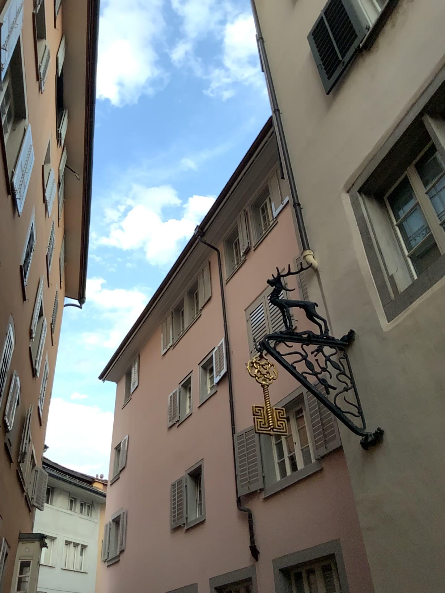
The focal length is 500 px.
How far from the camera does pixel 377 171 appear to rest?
4.45 metres

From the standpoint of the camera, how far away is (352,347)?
430cm

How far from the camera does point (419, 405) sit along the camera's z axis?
342cm

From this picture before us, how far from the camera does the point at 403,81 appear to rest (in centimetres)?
419

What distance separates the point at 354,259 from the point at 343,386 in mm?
1131

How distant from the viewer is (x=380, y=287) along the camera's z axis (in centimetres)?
411

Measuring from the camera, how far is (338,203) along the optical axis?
4.91 meters

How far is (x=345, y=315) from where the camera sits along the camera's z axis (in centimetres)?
454

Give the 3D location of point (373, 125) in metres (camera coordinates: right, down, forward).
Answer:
(1.37, -1.56, 4.56)

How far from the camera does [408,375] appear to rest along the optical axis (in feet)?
11.8

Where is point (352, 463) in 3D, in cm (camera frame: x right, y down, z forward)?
(107, 140, 414)

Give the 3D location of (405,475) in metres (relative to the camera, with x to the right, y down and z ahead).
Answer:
(1.27, 1.25, 3.46)

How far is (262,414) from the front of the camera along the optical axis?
3.74 metres

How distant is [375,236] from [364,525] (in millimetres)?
2364
